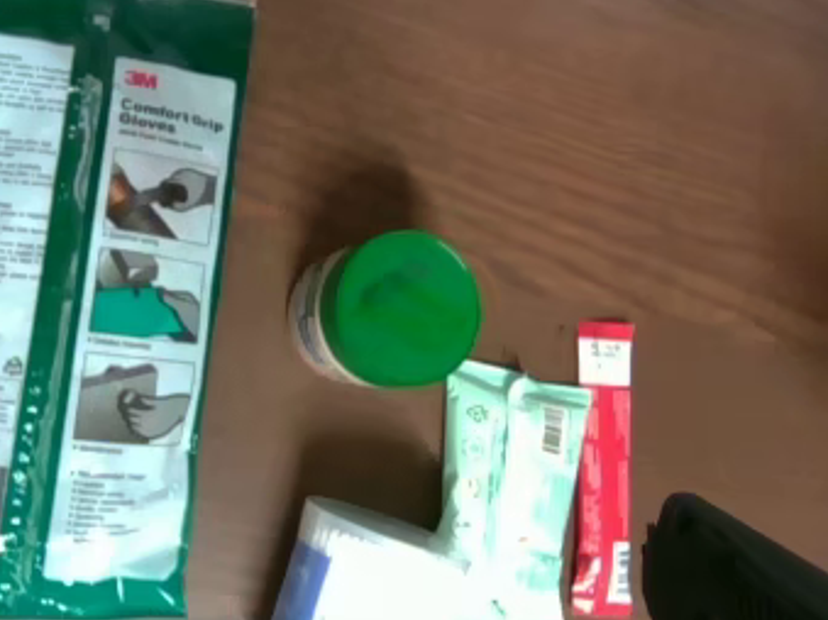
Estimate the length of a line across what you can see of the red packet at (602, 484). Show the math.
Real size ≈ 15.7 cm
Endpoints: (601, 616), (604, 323)
Apparent size = √((604 − 601)² + (616 − 323)²) = 293 px
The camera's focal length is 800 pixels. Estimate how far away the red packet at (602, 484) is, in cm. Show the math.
Distance from the camera = focal length × real size ÷ apparent size = 800 × 15.7 ÷ 293 = 42.9 cm
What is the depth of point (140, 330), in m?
0.365
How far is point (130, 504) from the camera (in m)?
0.357
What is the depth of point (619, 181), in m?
0.464
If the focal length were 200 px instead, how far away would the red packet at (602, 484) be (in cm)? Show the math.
Distance from the camera = focal length × real size ÷ apparent size = 200 × 15.7 ÷ 293 = 10.7 cm
